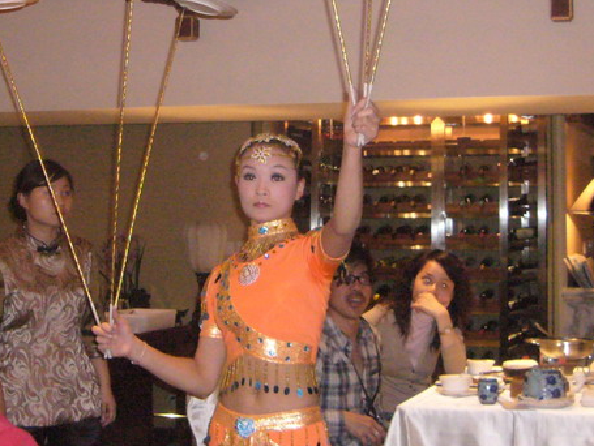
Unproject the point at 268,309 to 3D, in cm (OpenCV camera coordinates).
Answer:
(-7, 22, 277)

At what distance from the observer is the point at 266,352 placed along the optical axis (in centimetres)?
276

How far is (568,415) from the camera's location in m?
3.53

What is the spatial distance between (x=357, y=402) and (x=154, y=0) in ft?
7.75

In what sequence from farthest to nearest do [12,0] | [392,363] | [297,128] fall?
[297,128]
[392,363]
[12,0]

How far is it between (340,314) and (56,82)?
2.38 meters

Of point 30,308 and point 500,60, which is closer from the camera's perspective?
point 30,308

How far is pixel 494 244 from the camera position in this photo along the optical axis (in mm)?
6772

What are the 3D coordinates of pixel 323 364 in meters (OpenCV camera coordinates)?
(0.09, 0.50, 3.87)

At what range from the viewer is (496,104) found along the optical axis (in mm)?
5188

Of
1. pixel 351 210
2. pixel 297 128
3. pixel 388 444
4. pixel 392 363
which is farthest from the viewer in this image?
pixel 297 128

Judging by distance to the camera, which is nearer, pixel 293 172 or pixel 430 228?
pixel 293 172

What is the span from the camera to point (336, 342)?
12.7ft

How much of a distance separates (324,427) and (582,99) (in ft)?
8.60

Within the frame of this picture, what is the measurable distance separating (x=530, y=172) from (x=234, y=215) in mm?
1883

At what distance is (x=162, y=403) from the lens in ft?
21.4

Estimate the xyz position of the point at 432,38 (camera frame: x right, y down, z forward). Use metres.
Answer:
(0.63, -0.86, 4.92)

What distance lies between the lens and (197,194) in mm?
6553

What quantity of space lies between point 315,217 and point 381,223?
449mm

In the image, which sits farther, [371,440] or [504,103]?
[504,103]

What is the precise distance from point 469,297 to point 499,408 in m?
1.07

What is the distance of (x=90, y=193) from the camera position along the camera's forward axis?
673 cm

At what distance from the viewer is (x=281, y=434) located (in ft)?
8.97
